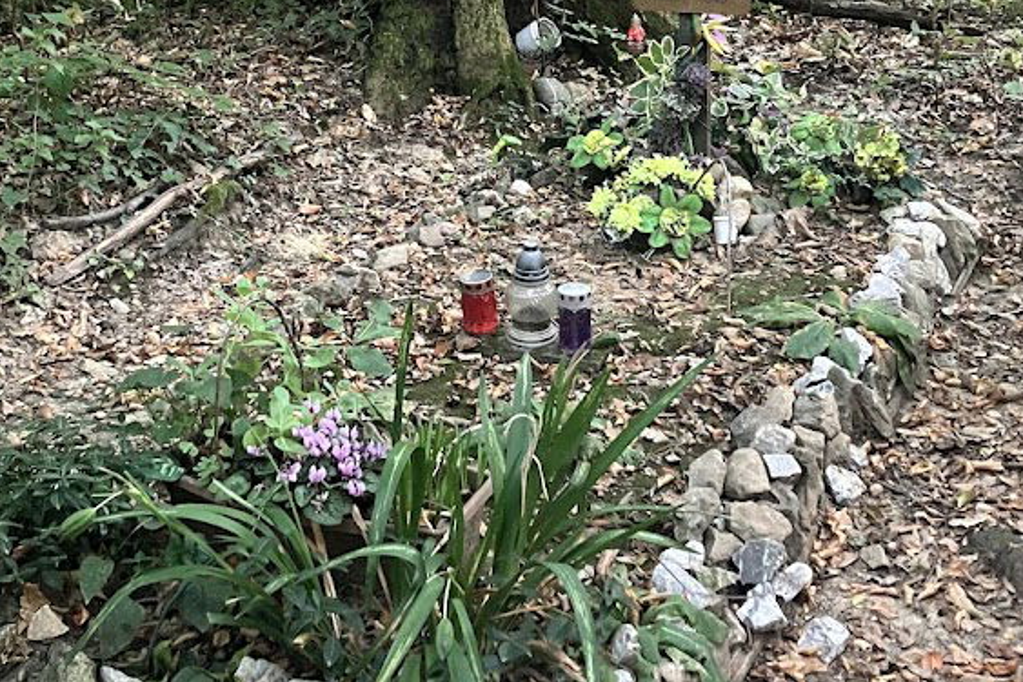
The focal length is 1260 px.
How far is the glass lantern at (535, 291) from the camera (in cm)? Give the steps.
Endpoints: (532, 242), (532, 354)
Physical size ≈ 32.1 cm
Apparent size = 354 - 242 = 112 px
Distance = focal length * physical size / apparent size = 1260 * 32.1 / 112 = 361.1 cm
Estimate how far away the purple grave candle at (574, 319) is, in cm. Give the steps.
Endpoints: (573, 282), (573, 355)
Physical size ≈ 20.8 cm
Apparent size = 355 - 282 = 73 px
Distance = focal length * physical size / apparent size = 1260 * 20.8 / 73 = 359.0 cm
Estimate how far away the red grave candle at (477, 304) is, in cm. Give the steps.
Endpoints: (477, 269), (482, 339)
Physical size ≈ 20.5 cm
Apparent size = sqrt((482 - 477)^2 + (339 - 269)^2) = 70 px
Distance = focal length * physical size / apparent size = 1260 * 20.5 / 70 = 369.0 cm
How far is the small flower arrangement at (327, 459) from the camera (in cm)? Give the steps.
Endpoints: (358, 418), (317, 516)
Physical size ≈ 22.8 cm
Apparent size = sqrt((358 - 317)^2 + (516 - 418)^2) = 106 px
Distance = focal length * physical size / apparent size = 1260 * 22.8 / 106 = 271.0 cm
